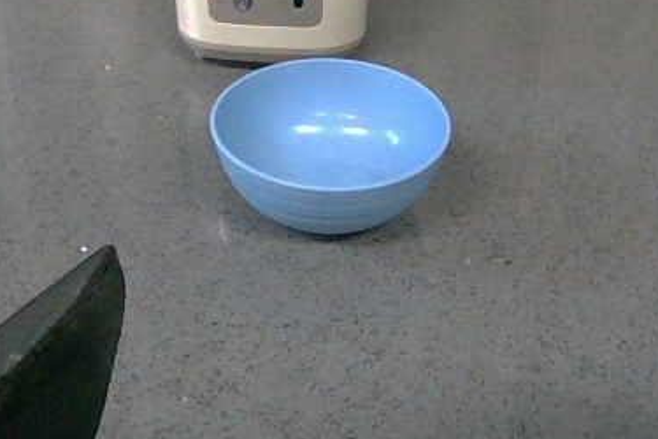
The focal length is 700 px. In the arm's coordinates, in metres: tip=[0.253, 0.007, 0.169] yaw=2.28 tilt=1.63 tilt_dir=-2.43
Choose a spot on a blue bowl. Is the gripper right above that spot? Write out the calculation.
Blue bowl: at (329, 143)
Going straight down, the gripper lands: below the picture
Error right in the picture ≈ -0.012 m
Error up in the picture ≈ 0.317 m
Picture right, in the arm's axes = (cos(yaw), sin(yaw)) = (cos(2.28), sin(2.28)) = (-0.651, 0.759)
Picture up, in the arm's axes = (-sin(yaw), cos(yaw)) = (-0.759, -0.651)
Move = error right × picture right + error up × picture up = -0.012 × (-0.651, 0.759) + 0.317 × (-0.759, -0.651) = (-0.233, -0.215) m
Target = tip + move = (0.253, 0.007) + (-0.233, -0.215) = (0.020, -0.208) m
Distance to move = √((-0.233)² + (-0.215)²) = 0.317 m
Lined up (within 0.02 m)? 0.317 ≥ 0.02, so no
